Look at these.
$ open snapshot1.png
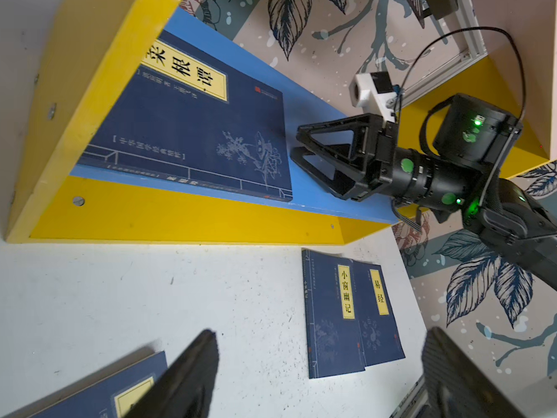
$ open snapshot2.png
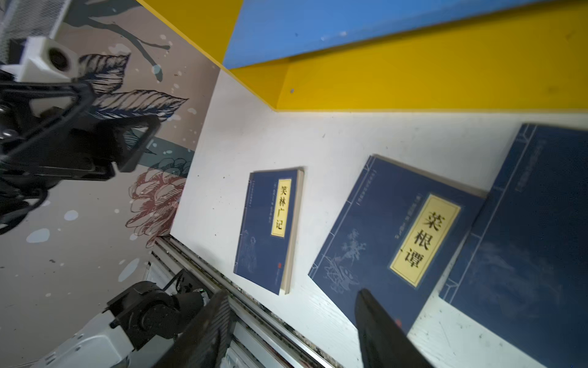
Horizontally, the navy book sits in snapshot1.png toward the left.
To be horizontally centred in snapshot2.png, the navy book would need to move left.
